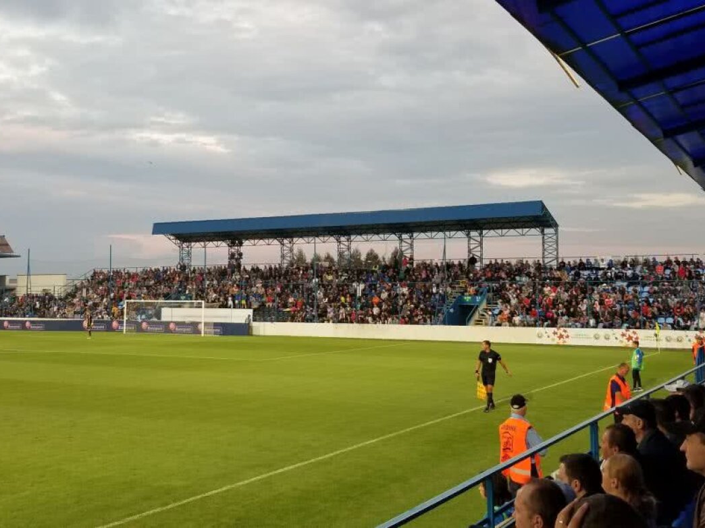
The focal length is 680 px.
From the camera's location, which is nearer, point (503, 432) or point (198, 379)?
point (503, 432)

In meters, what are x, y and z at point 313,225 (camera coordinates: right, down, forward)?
(-3.09, -3.05, 53.84)

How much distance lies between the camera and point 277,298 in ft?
189

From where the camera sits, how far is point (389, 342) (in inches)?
1712

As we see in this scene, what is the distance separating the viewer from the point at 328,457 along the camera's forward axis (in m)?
11.6

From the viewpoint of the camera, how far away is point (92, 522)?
8.15 m

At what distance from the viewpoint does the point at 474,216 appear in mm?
47190

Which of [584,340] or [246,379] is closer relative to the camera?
[246,379]

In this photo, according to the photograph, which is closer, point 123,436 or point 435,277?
point 123,436

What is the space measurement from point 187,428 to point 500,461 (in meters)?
6.62

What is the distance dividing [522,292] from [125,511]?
42.9 metres

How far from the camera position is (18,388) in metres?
20.5

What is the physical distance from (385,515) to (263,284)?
5449cm

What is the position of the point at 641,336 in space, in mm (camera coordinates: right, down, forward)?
(16704, 4184, 39467)

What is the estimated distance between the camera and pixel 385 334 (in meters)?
48.1

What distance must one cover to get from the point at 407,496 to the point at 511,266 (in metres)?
45.9

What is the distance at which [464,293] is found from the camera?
52285mm

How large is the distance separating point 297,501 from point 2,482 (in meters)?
4.52

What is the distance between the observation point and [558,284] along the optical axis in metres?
47.6

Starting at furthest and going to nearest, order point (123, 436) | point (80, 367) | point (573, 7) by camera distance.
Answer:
point (80, 367), point (123, 436), point (573, 7)

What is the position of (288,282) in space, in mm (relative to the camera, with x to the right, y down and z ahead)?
(-5686, 1627, 60378)

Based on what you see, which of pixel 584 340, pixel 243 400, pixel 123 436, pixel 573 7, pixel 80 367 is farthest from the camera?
pixel 584 340

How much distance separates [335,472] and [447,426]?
15.0 ft
